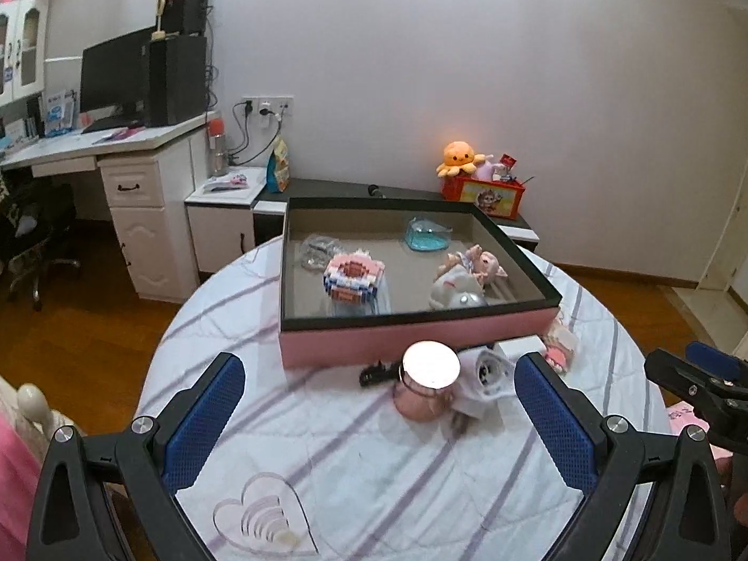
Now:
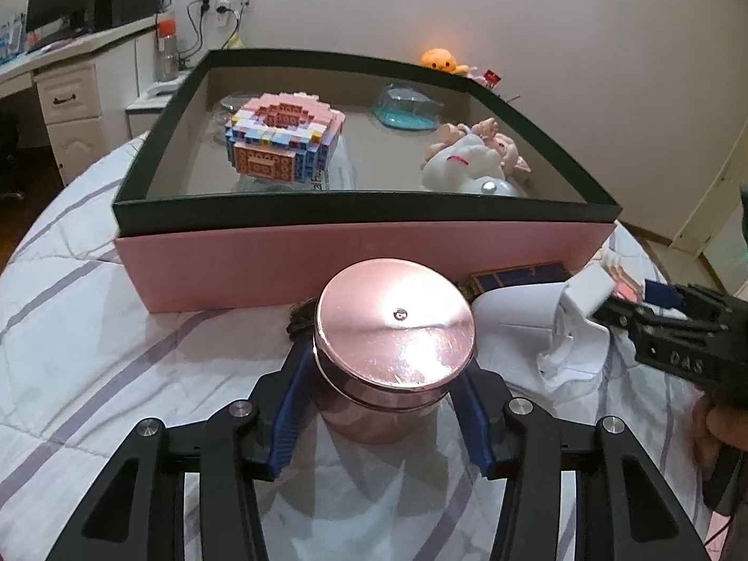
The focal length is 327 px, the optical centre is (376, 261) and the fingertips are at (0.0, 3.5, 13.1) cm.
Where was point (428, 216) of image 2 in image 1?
[428, 322]
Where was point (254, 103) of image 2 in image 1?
[336, 260]
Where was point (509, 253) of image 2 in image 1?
[475, 334]
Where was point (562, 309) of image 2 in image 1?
[497, 360]
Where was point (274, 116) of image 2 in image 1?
[348, 269]
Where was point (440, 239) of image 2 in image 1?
[436, 331]
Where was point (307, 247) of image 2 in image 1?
[371, 337]
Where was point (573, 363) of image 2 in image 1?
[506, 387]
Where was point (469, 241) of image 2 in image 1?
[451, 331]
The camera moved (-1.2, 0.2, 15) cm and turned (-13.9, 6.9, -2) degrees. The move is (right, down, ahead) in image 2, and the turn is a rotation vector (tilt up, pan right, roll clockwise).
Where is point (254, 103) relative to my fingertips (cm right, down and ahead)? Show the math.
Same point in image 1: (336, 260)
Lens distortion: too large to triangulate
Depth ≈ 13.6 cm
Right of the camera ≈ -5.8 cm
Down from the camera ≈ -7.6 cm
From the fingertips = (right, down, depth) − fingertips = (-5.8, -7.6, 13.6) − (0.0, 3.5, 13.1) = (-5.8, -11.1, 0.5) cm
Between the fingers? no
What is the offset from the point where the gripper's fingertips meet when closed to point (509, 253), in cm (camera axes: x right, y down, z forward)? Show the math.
Same point in image 1: (475, 334)
Lens distortion: small
With the camera's turn undone = (475, 334) rotated by (13.9, -6.9, 2) degrees = (430, 255)
Shift in x = 430 − 509 = -79 px
Pixels from centre = 430 − 376 = 54 px
Depth = (focal length × move right − pixels from centre × move ahead) / shift = (327 × (-1.2) − 54 × 15) / (-79) = (-392.4 − 810) / (-79) = -1202.4 / (-79) = 15.2 cm
Right of the camera ≈ 6.5 cm
Down from the camera ≈ -0.4 cm
From the fingertips = (right, down, depth) − fingertips = (6.5, -0.4, 15.2) − (0.0, 3.5, 13.1) = (6.5, -3.9, 2.1) cm
Between the fingers? no
